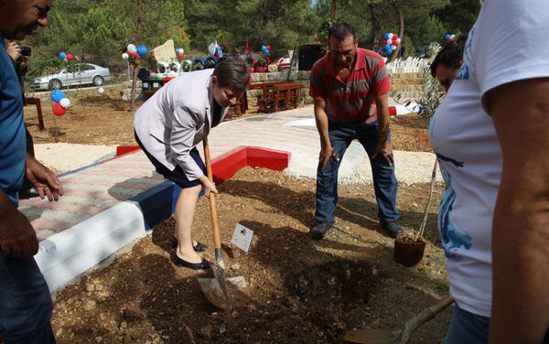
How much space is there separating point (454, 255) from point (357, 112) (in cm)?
273

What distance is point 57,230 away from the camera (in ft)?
9.95

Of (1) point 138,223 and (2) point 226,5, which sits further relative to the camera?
(2) point 226,5

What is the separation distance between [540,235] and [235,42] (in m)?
27.1

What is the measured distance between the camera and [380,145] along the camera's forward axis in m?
3.51

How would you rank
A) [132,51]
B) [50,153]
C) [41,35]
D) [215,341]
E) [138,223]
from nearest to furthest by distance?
[215,341] < [138,223] < [50,153] < [132,51] < [41,35]

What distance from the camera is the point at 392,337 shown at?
7.04 feet

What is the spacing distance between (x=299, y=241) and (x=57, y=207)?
2.11 metres

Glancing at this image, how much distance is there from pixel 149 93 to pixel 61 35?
11.6 metres

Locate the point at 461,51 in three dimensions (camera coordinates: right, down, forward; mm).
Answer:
(978, -629, 2117)

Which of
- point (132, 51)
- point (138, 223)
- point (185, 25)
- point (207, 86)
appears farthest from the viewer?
point (185, 25)

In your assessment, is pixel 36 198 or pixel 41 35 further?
pixel 41 35

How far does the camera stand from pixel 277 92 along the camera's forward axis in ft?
36.7

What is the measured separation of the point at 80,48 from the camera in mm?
19656

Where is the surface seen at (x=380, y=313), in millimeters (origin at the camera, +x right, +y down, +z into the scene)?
(670, 896, 2568)

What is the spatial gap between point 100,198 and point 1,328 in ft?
7.19

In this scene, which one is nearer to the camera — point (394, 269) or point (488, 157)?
point (488, 157)

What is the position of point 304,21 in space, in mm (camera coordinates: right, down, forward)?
(1679, -8499, 22875)

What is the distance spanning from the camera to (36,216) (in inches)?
131

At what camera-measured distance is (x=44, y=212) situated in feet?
11.1

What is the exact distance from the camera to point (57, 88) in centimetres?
1711

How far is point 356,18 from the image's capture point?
25969 millimetres

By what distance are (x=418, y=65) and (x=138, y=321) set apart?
12.5m
